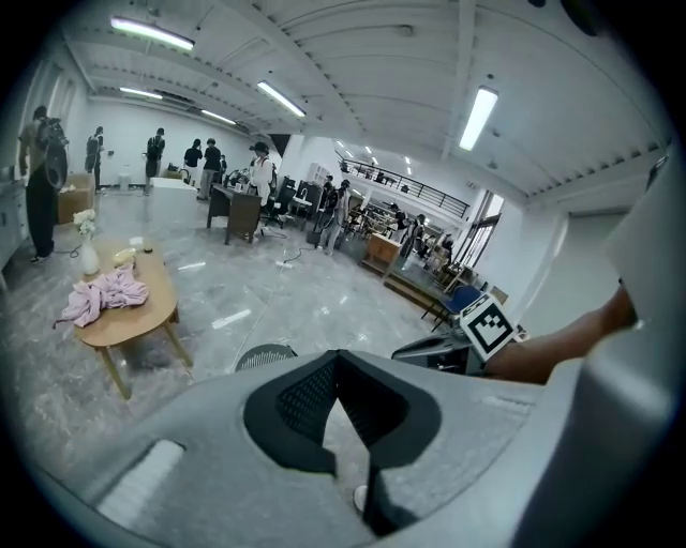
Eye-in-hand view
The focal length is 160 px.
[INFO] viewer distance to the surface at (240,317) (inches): 45.5
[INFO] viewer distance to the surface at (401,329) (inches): 74.2
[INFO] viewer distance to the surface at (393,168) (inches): 186.1
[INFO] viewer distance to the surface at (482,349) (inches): 6.3
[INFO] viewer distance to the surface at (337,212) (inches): 121.8
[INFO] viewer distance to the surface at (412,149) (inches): 107.7
